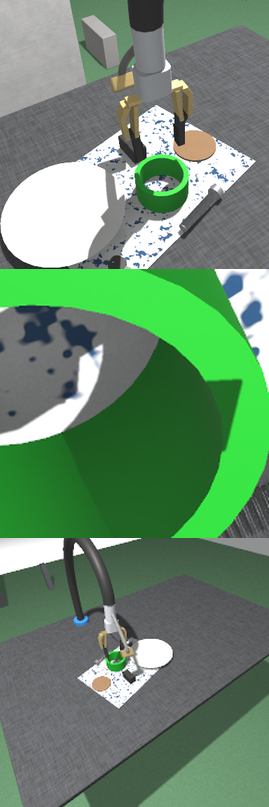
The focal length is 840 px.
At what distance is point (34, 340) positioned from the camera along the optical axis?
19.5cm

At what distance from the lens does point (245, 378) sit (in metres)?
0.149

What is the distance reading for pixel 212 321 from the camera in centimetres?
14.0

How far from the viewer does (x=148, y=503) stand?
0.607ft
